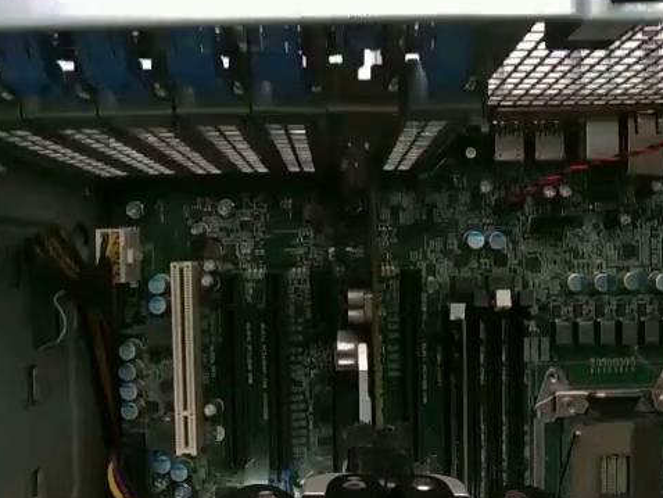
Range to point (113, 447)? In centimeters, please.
About 23.9 cm from the camera.
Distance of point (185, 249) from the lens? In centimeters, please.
I'd say 25.4 cm.
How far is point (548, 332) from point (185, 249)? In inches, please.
Around 6.8 in, point to point.
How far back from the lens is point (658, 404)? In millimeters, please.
245 mm, roughly.
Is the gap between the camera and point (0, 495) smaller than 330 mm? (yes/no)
yes
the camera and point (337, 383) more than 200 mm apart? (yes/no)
yes
